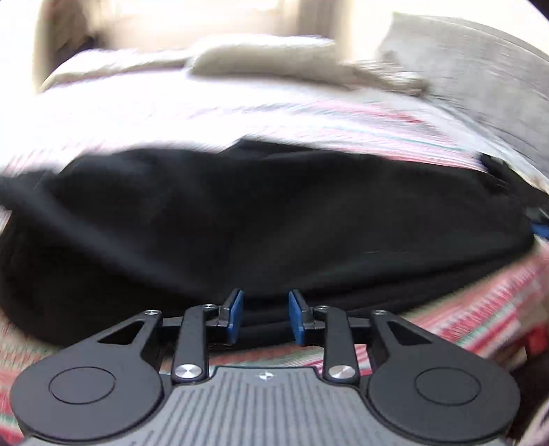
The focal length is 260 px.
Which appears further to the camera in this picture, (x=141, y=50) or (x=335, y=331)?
(x=141, y=50)

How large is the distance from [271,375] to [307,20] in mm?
2686

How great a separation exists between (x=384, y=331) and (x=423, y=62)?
1.548 meters

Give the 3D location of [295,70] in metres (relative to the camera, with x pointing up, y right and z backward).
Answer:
(0.559, 0.080, -0.839)

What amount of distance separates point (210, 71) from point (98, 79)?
1.825 feet

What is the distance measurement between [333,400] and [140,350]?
0.056 m

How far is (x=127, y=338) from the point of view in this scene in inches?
3.08

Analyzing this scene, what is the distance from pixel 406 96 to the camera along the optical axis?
93.5cm

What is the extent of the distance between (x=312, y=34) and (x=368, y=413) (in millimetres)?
2698

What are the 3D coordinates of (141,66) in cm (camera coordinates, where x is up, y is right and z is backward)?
(66.9, -55.1, -85.2)

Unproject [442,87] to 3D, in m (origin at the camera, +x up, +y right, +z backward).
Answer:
(0.684, 0.838, -0.974)

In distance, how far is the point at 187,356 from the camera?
66 mm

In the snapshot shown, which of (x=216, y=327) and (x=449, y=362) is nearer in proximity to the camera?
(x=449, y=362)

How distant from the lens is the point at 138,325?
83 millimetres

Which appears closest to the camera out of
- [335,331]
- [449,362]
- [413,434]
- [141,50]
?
[413,434]

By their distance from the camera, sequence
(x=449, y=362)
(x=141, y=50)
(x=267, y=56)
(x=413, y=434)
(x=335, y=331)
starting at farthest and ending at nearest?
1. (x=141, y=50)
2. (x=267, y=56)
3. (x=335, y=331)
4. (x=449, y=362)
5. (x=413, y=434)

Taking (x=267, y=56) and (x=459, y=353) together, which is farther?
(x=267, y=56)

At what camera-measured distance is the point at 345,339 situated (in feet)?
0.251

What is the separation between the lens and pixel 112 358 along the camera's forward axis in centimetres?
5.7

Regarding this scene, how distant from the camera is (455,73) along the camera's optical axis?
88.5 cm

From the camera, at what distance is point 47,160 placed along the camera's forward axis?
0.989 ft

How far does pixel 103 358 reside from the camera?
0.056 m

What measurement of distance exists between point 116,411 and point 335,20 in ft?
9.238
